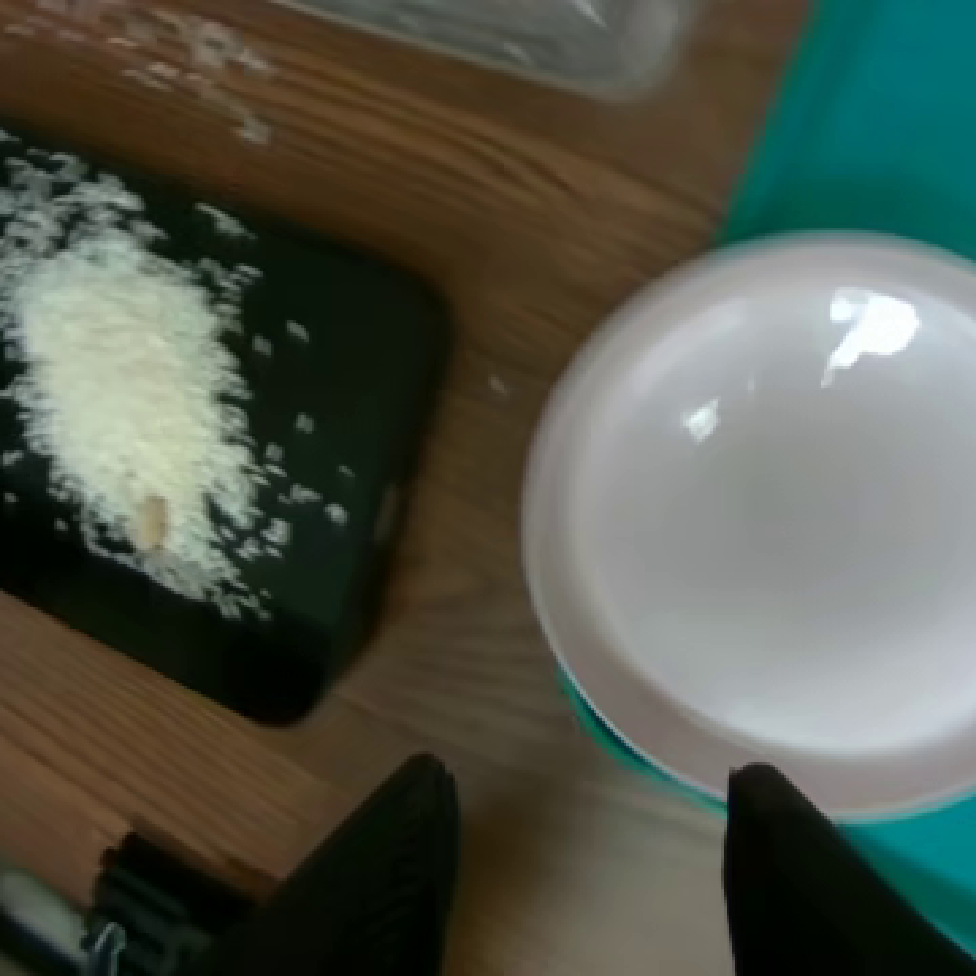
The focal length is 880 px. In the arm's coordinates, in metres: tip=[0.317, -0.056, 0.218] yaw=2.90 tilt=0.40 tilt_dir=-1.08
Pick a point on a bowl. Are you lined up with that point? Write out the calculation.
Bowl: at (836, 505)
Spot straight below the gripper: (763, 493)
Error right in the picture: about 0.023 m
Error up in the picture: about -0.003 m
Picture right, in the arm's axes = (cos(yaw), sin(yaw)) = (cos(2.90), sin(2.90)) = (-0.971, 0.239)
Picture up, in the arm's axes = (-sin(yaw), cos(yaw)) = (-0.239, -0.971)
Move = error right * picture right + error up * picture up = 0.023 * (-0.971, 0.239) + (-0.003) * (-0.239, -0.971) = (-0.022, 0.008) m
Target = tip + move = (0.317, -0.056) + (-0.022, 0.008) = (0.295, -0.048) m
Length of the move = sqrt((-0.022)^2 + 0.008^2) = 0.023 m
Lined up (within 0.02 m)? 0.023 >= 0.02, so no
